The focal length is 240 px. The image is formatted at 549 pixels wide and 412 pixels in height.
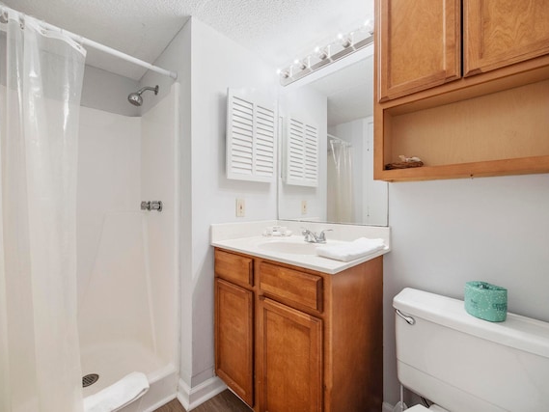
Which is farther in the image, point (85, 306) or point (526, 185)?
point (85, 306)

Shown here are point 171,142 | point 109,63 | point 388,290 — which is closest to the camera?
point 388,290

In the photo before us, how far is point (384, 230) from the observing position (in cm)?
130

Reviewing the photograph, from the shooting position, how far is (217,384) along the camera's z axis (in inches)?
58.7

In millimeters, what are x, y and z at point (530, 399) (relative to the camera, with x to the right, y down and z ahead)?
(793, 604, 791)

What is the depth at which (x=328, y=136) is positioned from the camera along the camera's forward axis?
5.33ft

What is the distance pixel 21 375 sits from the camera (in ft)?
3.16

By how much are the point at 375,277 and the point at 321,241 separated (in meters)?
0.35

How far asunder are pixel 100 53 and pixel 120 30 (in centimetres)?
37

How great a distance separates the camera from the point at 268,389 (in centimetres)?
117

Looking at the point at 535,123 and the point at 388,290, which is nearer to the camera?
the point at 535,123

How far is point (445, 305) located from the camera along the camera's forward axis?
1.03 meters

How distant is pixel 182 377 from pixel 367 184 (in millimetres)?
1599

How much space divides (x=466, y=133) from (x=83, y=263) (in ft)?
8.35

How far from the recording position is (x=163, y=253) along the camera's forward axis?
1.67m

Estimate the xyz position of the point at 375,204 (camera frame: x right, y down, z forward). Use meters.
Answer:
(0.56, -0.01, 1.37)

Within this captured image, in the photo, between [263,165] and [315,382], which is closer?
[315,382]

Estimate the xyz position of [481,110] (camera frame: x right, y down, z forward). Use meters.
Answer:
(0.86, -0.40, 1.05)

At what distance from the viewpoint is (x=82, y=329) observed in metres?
1.74

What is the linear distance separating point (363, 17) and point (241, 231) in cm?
147

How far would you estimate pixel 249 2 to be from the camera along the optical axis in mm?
1326

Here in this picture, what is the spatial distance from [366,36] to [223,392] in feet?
7.38

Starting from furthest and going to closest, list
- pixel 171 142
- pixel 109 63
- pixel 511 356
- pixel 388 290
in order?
pixel 109 63 → pixel 171 142 → pixel 388 290 → pixel 511 356
